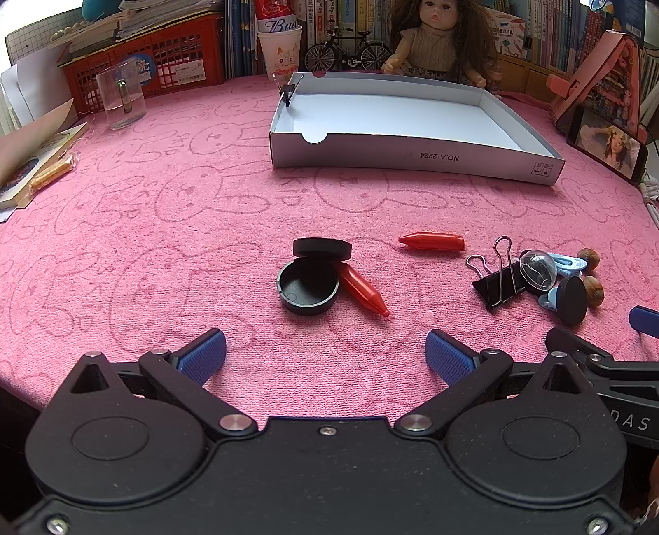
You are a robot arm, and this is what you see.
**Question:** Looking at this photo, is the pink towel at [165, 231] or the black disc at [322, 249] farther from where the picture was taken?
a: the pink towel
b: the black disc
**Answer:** a

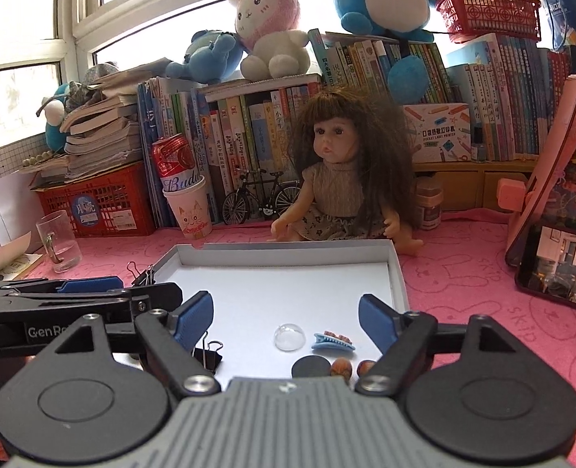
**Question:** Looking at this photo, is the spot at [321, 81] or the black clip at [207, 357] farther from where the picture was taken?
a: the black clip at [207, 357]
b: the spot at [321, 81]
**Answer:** b

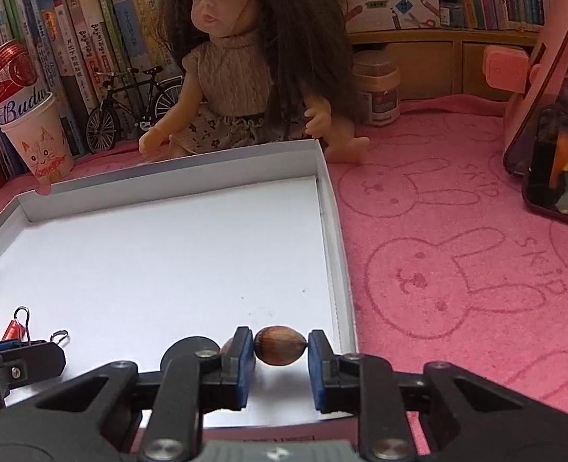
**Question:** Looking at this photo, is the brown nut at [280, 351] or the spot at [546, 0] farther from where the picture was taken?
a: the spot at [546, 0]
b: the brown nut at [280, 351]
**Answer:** a

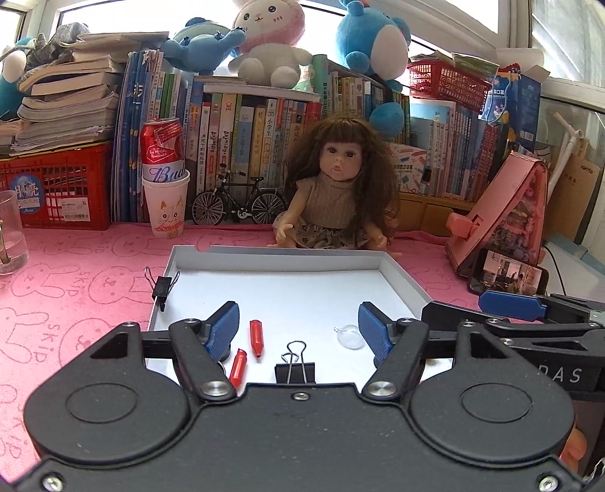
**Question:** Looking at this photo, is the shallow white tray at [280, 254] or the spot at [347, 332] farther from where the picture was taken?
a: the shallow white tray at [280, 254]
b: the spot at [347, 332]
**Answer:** a

